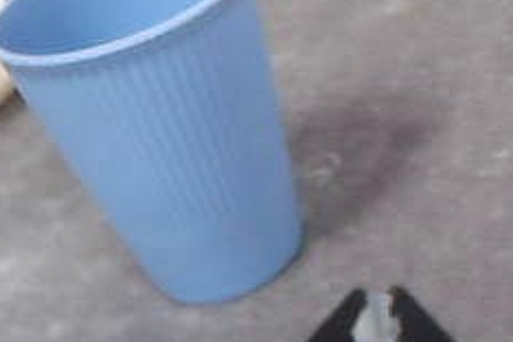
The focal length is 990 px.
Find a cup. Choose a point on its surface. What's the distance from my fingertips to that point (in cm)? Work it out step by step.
Where the fingertips would meet: pixel (378, 312), depth ≈ 13.4 cm
Cup: pixel (134, 53), depth ≈ 26.3 cm
Forward = object depth − fingertip depth = 26.3 − 13.4 = 12.9 cm
Right of the fingertips ≈ -6.5 cm
Down from the fingertips ≈ -4.4 cm
Straight-line distance = √(forward² + right² + down²) = √(12.9² + (-6.5)² + (-4.4)²) = 15.1 cm
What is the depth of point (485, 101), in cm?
39.5
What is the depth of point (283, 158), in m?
0.33
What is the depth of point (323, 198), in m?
0.37
